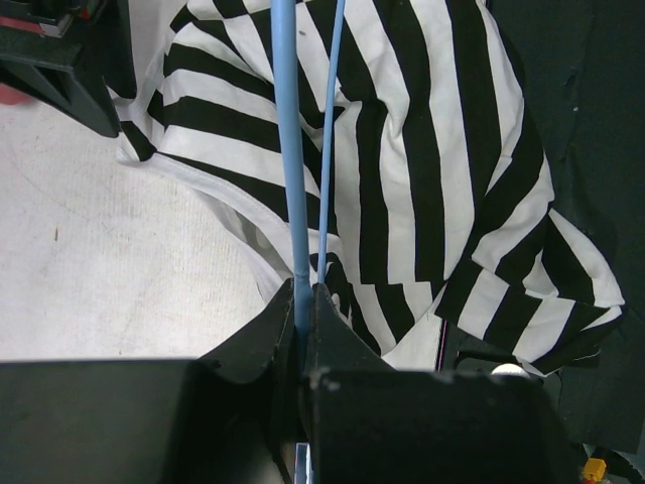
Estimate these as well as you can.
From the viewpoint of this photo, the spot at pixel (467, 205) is 24.4 cm away.
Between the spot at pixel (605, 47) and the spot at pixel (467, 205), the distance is 14.1 cm.
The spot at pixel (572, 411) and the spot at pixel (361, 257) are 18.2 cm apart.
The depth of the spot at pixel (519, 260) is 23.9 cm.
